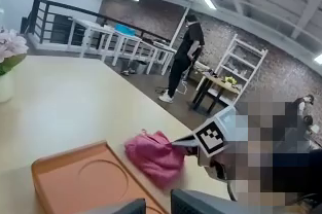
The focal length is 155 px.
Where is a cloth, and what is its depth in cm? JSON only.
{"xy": [153, 155], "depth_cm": 37.7}
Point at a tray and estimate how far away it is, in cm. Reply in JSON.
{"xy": [83, 179], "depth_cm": 21.8}
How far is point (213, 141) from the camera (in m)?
0.29
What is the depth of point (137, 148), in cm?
38.5
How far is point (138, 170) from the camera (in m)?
0.37
